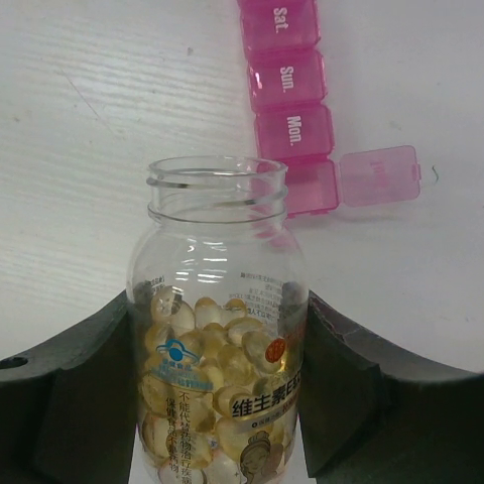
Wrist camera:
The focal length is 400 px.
<question>How far is the bottle seen at (x=218, y=291) from where the fingertips are? A rough figure will do.</question>
<answer>53 millimetres</answer>
